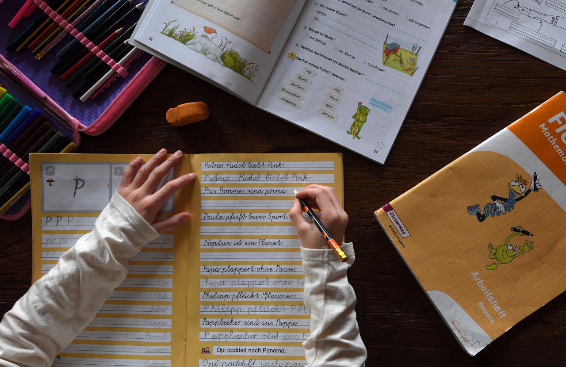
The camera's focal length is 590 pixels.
the zipper on pencil case seen at (118, 99) depth from viewpoint = 78.8 centimetres
the orange eraser seen at (187, 113) camera range = 78.1 centimetres
the pencil seen at (323, 230) distance from lens = 74.9 centimetres
the shirt sleeve cuff seen at (133, 217) depth (from camera) = 76.4 centimetres
lens-to-point at (94, 166) distance = 80.3 centimetres
the point at (36, 167) range from camera = 79.6 centimetres
the point at (312, 32) distance to camera = 80.6 centimetres
